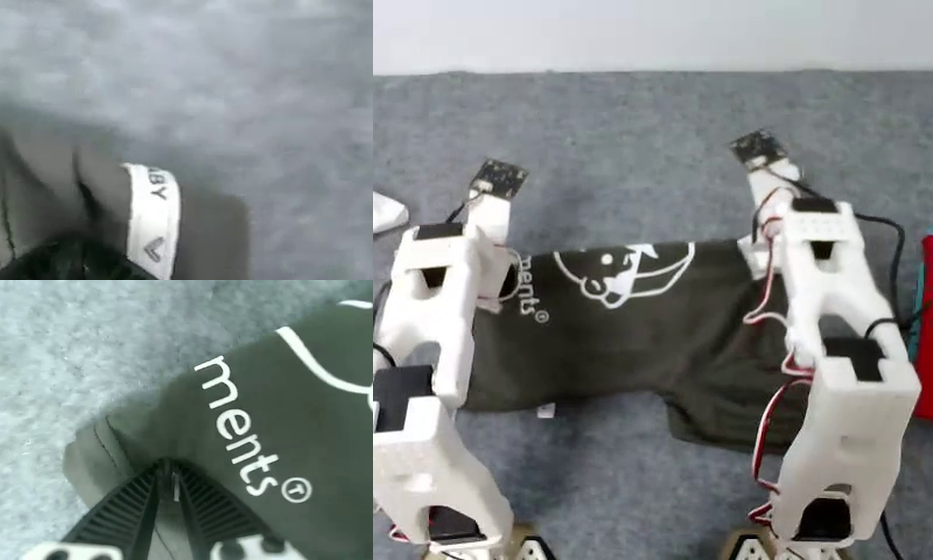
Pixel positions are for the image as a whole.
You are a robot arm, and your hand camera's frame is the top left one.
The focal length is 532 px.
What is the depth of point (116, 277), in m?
0.113
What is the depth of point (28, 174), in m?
0.114
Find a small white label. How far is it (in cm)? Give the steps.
Pixel: (151, 216)
Opposite edges: (128, 224), (179, 223)
Span in pixels = √((179 − 128)² + (224 − 223)²) = 51 px
Physical span ≈ 1.1 cm
Distance = focal length × physical span / span in pixels = 532 × 1.1 / 51 = 11.5 cm
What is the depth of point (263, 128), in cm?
12.6
